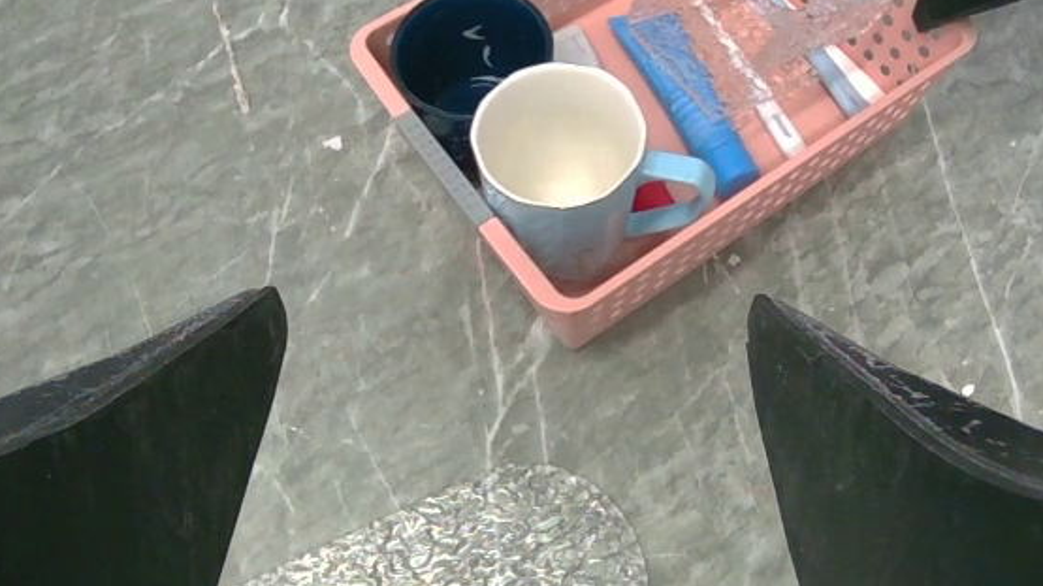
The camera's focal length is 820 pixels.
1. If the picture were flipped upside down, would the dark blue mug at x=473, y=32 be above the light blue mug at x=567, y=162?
no
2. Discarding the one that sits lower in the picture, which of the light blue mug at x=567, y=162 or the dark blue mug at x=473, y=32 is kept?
the dark blue mug
